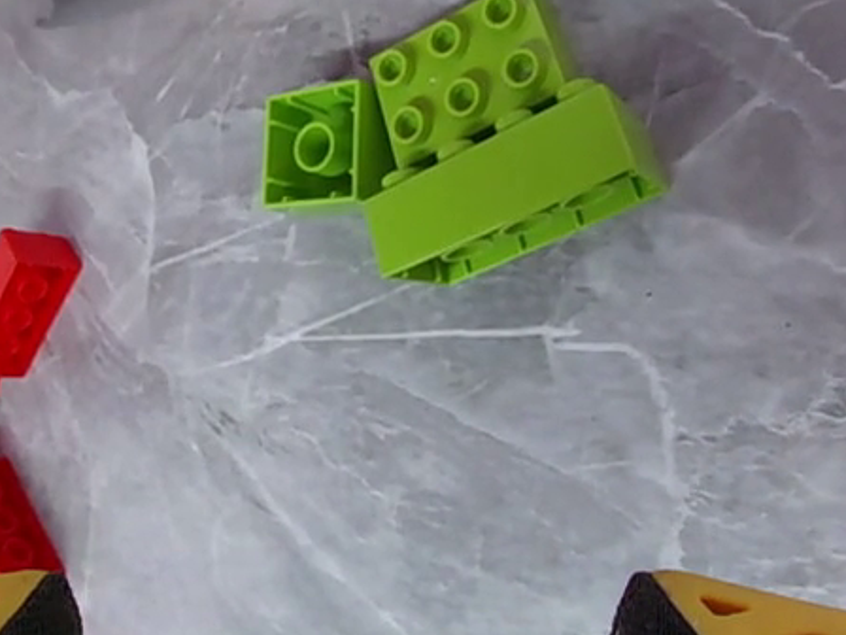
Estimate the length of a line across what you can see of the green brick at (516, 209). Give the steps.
Physical span ~ 2.6 cm
Opposite edges: (486, 141), (534, 248)
Apparent span = sqrt((534 - 486)**2 + (248 - 141)**2) = 117 px
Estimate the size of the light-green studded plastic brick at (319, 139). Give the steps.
Physical span ~ 3.4 cm
Opposite edges: (310, 87), (333, 208)
Apparent span = sqrt((333 - 310)**2 + (208 - 87)**2) = 123 px
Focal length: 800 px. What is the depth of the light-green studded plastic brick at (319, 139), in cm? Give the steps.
Distance from the camera = focal length * physical span / apparent span = 800 * 3.4 / 123 = 22.1 cm
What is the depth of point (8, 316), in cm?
29.4
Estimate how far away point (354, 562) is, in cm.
21.2
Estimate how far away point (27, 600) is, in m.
0.079
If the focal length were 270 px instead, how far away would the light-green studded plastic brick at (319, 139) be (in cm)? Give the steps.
Distance from the camera = focal length * physical span / apparent span = 270 * 3.4 / 123 = 7.5 cm
